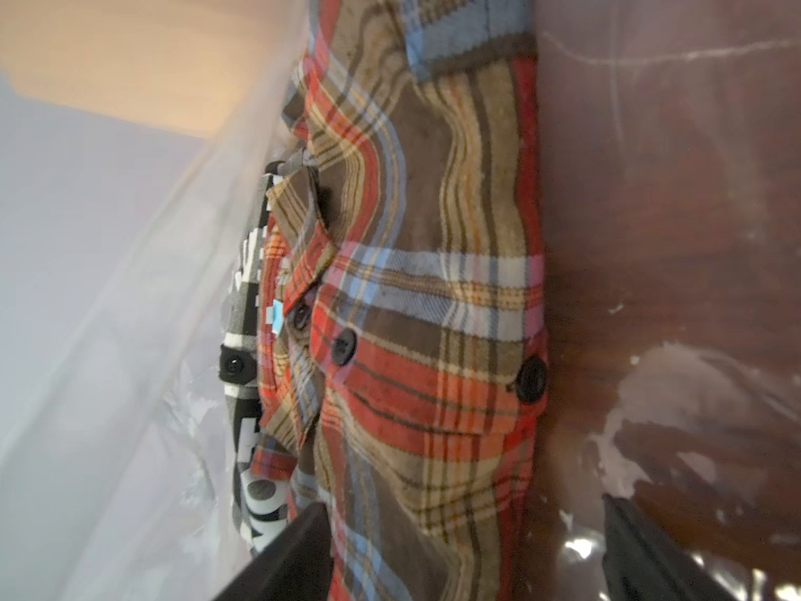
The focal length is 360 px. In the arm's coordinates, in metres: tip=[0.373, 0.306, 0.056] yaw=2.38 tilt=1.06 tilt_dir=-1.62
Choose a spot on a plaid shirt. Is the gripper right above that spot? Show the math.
Plaid shirt: at (426, 329)
Where the gripper would land: (457, 524)
Gap right in the picture ≈ 0.007 m, after correcting for the viewing angle (in raw pixels, the point is left of the landing spot)
Gap up in the picture ≈ 0.045 m
Picture right, in the arm's axes = (cos(yaw), sin(yaw)) = (cos(2.38), sin(2.38)) = (-0.724, 0.690)
Picture up, in the arm's axes = (-sin(yaw), cos(yaw)) = (-0.690, -0.724)
Move = gap right × picture right + gap up × picture up = 0.007 × (-0.724, 0.690) + 0.045 × (-0.690, -0.724) = (-0.036, -0.028) m
Target = tip + move = (0.373, 0.306) + (-0.036, -0.028) = (0.337, 0.278) m
Length of the move = √((-0.036)² + (-0.028)²) = 0.046 m
Lined up (within 0.02 m)? 0.046 ≥ 0.02, so no
